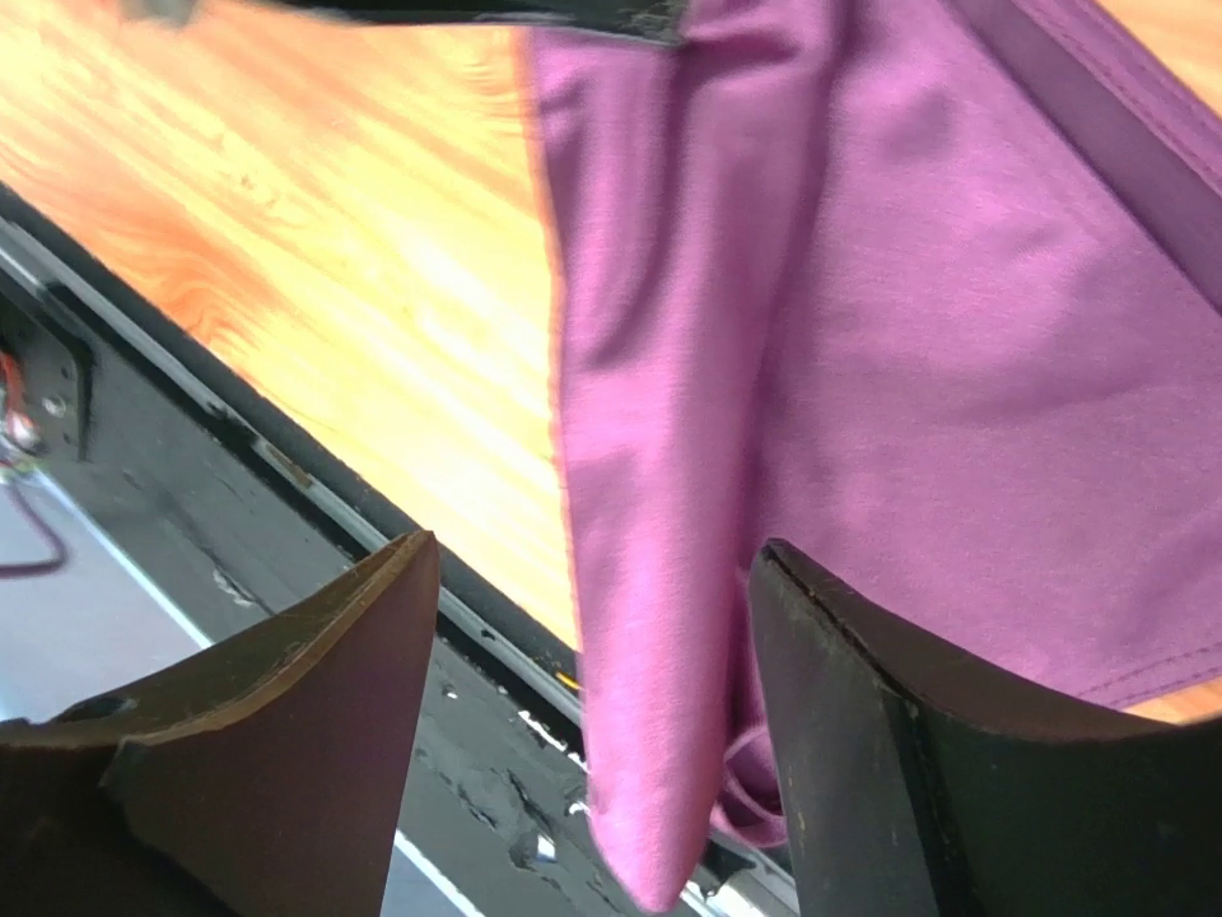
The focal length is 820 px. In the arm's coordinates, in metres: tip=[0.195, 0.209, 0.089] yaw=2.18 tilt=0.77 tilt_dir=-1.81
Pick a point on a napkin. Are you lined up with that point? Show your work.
Napkin: at (688, 478)
Where the gripper would land if lowered straight down: (737, 450)
Offset right in the image ~ -0.008 m
Offset up in the image ~ -0.006 m
Image right, in the arm's axes = (cos(yaw), sin(yaw)) = (cos(2.18), sin(2.18)) = (-0.572, 0.820)
Image up, in the arm's axes = (-sin(yaw), cos(yaw)) = (-0.820, -0.572)
Move = offset right * image right + offset up * image up = -0.008 * (-0.572, 0.820) + (-0.006) * (-0.820, -0.572) = (0.009, -0.003) m
Target = tip + move = (0.195, 0.209) + (0.009, -0.003) = (0.204, 0.206) m
Length of the move = sqrt(0.009**2 + (-0.003)**2) = 0.009 m
Lined up (within 0.02 m)? 0.009 < 0.02, so yes
